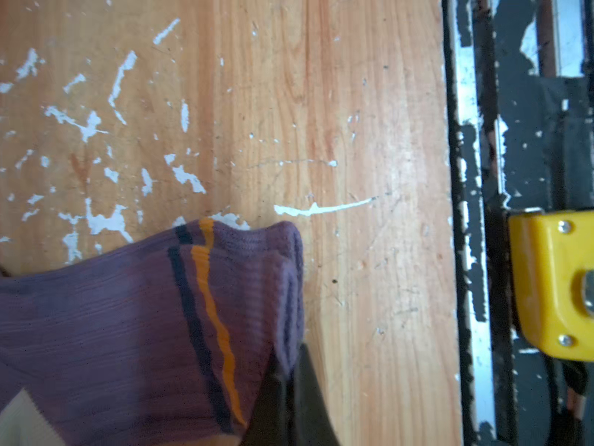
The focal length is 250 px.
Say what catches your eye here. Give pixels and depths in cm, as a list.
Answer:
- yellow clip (573, 285): 10.6 cm

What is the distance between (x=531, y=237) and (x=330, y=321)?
9.5cm

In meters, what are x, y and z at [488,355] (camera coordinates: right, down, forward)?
(0.095, 0.062, 0.131)

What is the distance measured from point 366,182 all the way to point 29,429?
213 millimetres

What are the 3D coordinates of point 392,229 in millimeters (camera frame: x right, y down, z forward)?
(48, 3, 129)

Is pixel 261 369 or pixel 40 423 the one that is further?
pixel 40 423

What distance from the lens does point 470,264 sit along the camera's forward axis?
130mm

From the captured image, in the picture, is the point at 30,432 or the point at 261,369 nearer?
the point at 261,369

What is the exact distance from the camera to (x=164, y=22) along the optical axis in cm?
13.5

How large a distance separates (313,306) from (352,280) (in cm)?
2.3

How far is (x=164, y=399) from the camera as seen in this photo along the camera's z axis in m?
0.13

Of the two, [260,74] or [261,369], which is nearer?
[261,369]

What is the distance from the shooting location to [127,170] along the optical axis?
0.14 metres

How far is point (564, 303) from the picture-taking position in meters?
0.11

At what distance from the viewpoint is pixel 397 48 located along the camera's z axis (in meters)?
0.13

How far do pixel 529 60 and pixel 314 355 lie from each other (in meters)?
0.18

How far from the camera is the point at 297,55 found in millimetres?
130

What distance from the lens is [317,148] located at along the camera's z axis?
0.13 meters
